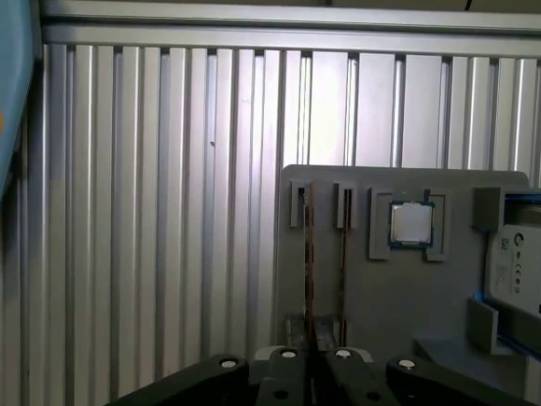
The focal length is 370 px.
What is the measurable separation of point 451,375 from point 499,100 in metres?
0.287

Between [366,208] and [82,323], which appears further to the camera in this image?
[82,323]

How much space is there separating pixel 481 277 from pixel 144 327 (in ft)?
0.948

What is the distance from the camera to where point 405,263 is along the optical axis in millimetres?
300

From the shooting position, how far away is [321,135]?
12.17 inches

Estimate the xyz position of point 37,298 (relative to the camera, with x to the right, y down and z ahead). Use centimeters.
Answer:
(-20.2, 8.3, 32.0)

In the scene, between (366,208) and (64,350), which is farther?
(64,350)

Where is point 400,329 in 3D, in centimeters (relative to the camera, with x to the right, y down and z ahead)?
(10.9, 10.6, 30.1)

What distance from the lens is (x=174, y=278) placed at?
315mm

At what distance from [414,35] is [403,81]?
0.127ft

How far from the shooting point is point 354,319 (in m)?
0.303

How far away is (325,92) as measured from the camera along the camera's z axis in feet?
1.014

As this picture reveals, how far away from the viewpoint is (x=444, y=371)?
95mm

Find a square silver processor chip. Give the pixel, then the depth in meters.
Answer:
(412, 222), 0.289 meters

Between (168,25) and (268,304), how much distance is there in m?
0.251

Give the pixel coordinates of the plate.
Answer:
(448, 293)

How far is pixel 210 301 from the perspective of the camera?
1.032 feet

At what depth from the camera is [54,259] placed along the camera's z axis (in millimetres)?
319
